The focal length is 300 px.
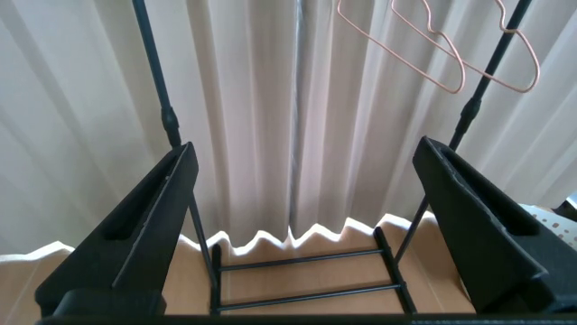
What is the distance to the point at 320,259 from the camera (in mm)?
1329

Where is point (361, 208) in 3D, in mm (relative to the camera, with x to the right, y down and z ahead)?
(342, 218, 1385)

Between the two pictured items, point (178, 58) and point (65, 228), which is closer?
point (178, 58)

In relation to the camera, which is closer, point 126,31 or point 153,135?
point 126,31

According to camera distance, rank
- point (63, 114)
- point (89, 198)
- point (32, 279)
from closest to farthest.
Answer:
point (63, 114) < point (89, 198) < point (32, 279)

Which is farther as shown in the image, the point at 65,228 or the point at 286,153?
the point at 65,228

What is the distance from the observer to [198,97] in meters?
0.846

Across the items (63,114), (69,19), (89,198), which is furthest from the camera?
(89,198)

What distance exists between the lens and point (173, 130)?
66.1 centimetres

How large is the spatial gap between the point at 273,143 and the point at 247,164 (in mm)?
133

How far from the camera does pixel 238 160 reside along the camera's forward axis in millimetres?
1013

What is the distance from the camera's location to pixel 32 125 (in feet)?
2.763

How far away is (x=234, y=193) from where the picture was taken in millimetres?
1094

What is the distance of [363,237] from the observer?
1.428m

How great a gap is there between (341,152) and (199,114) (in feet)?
1.672

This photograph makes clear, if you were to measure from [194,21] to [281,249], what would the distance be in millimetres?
1020

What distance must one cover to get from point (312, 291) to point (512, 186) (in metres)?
1.069

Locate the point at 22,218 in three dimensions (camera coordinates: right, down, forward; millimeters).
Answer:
(-1044, 218, 1128)

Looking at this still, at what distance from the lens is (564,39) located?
0.862 meters

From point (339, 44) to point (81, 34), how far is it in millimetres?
645

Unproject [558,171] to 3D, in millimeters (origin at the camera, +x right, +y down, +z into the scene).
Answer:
(1234, 40, 1343)

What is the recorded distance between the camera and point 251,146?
1.025 metres

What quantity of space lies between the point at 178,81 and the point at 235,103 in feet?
0.549
